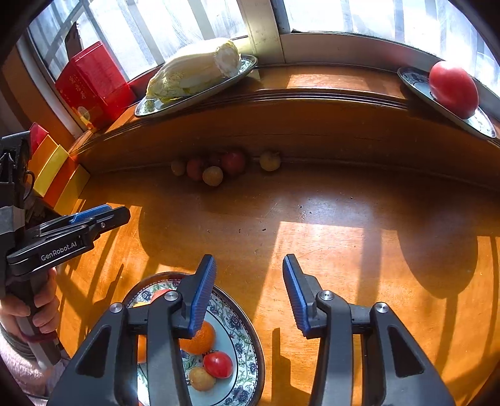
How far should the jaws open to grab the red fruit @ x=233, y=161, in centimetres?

roughly 3.0 cm

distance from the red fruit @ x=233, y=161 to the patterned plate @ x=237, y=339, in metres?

0.193 m or so.

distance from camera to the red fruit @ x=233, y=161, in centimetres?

About 22.9 cm from the camera.

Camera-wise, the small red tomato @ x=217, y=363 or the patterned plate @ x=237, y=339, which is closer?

The small red tomato is nearer.

